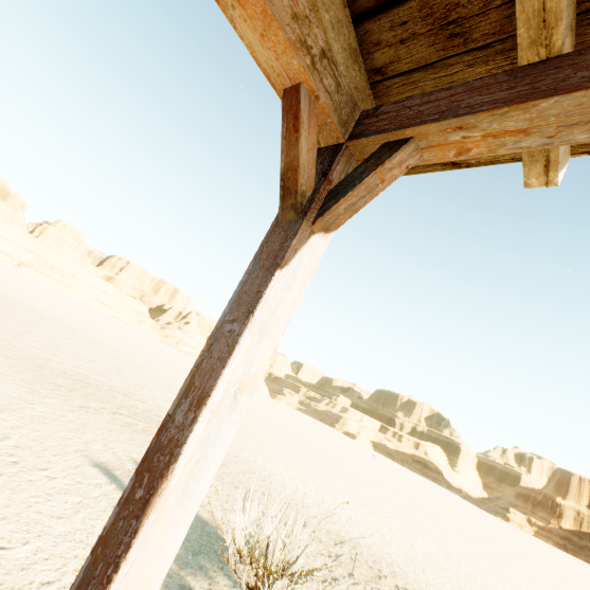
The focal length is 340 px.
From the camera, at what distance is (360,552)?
7.06m

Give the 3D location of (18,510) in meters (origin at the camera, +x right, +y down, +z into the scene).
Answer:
(-2.66, 2.06, 3.10)

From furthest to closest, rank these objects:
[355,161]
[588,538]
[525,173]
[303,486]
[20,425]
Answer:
[588,538], [303,486], [20,425], [355,161], [525,173]

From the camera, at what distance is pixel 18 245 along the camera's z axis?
242ft

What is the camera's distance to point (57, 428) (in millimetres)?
5296

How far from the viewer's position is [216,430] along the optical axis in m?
1.11

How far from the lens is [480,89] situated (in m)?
1.11

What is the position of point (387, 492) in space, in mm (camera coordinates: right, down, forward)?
(5309, 11523, 19979)

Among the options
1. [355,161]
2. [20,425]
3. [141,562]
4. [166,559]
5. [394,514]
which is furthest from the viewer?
[394,514]

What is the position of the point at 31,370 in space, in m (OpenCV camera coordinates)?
(-6.18, 1.77, 7.60)

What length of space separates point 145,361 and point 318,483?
15695 millimetres

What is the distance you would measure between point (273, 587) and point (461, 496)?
9246cm

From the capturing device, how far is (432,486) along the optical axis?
66.5m

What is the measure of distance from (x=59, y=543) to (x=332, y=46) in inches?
169

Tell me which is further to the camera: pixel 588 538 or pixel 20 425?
pixel 588 538

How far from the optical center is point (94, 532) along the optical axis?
3.36m

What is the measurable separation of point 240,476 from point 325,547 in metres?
2.52

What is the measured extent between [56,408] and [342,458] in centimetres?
2517

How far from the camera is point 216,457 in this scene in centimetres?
112

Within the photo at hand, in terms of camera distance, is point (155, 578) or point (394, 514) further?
point (394, 514)

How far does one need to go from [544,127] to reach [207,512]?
603 centimetres

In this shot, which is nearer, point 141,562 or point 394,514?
point 141,562

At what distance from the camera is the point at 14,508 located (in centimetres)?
308
